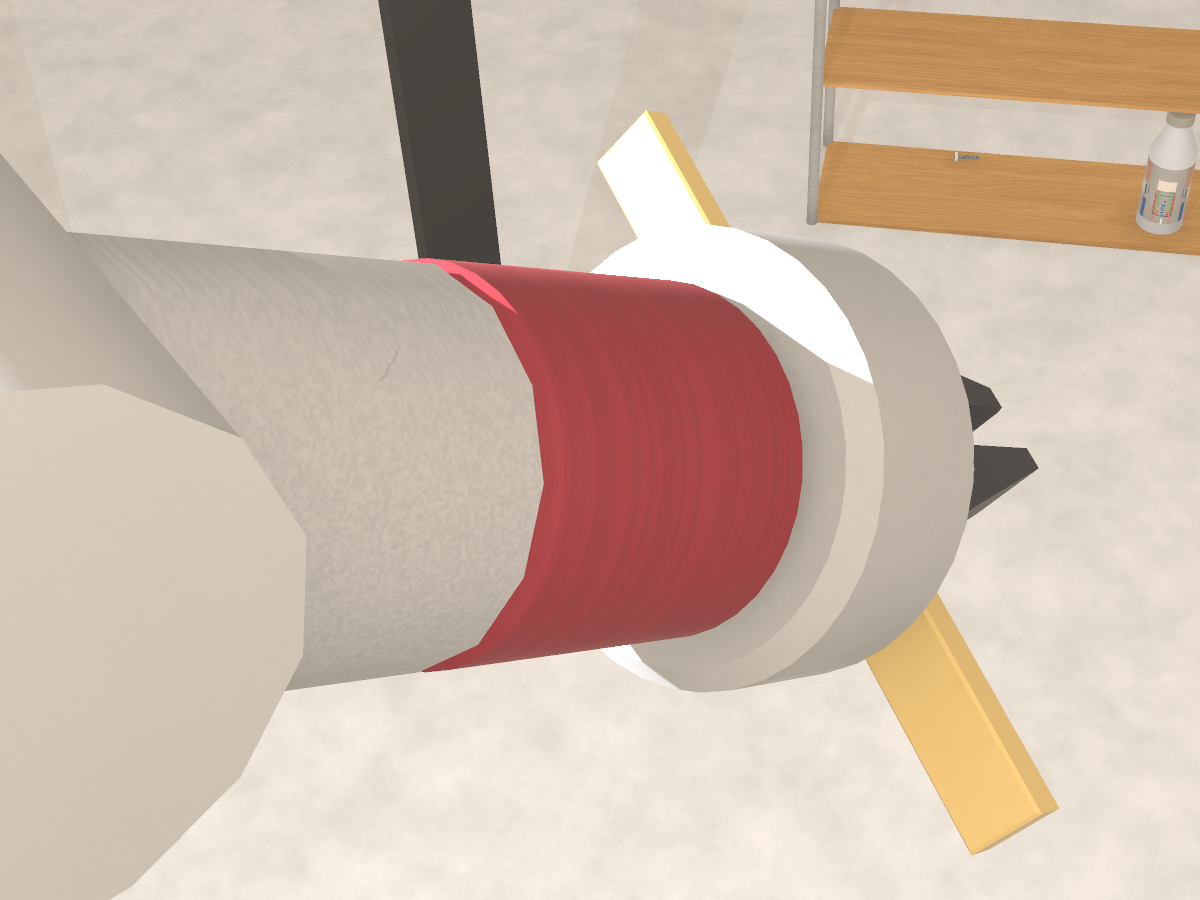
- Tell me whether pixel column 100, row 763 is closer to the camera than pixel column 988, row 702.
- Yes
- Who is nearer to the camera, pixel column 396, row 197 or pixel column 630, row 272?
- Pixel column 630, row 272 is closer.
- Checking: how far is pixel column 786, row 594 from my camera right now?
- It's roughly 23.9 centimetres from the lens.
